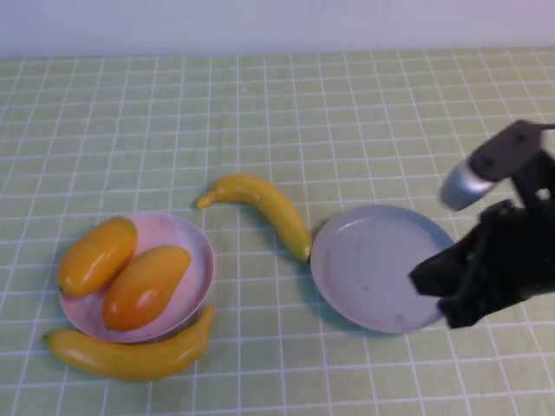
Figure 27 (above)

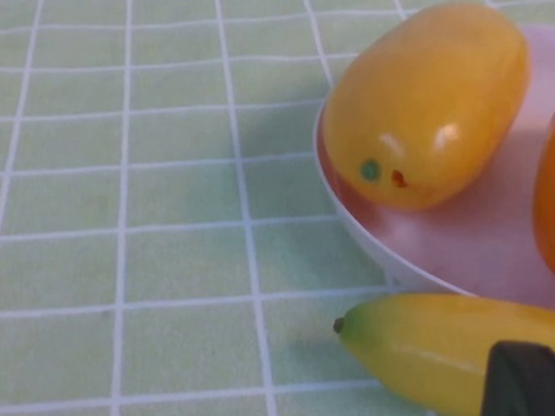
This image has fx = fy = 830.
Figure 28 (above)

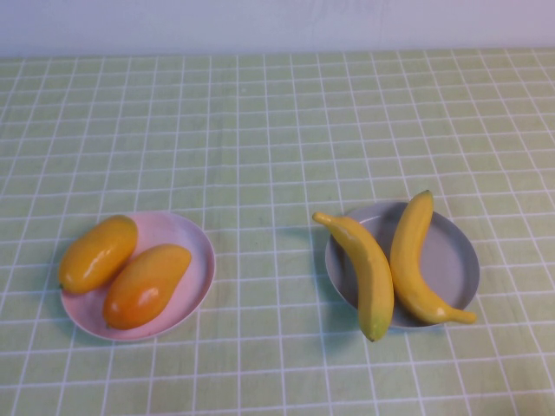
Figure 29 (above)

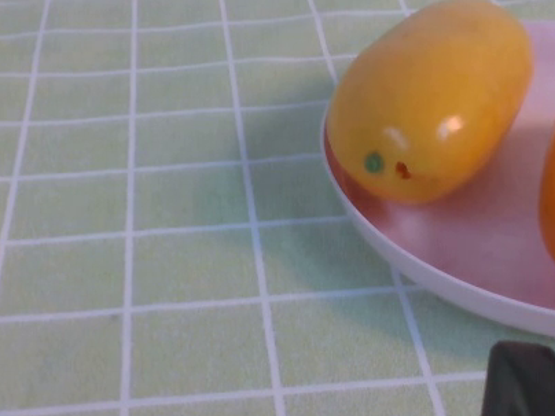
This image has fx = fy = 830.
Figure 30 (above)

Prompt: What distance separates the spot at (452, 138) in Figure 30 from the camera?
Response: 27 cm

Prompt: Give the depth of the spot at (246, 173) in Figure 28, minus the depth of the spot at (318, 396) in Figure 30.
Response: 8 cm

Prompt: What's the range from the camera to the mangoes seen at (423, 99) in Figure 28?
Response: 27 cm

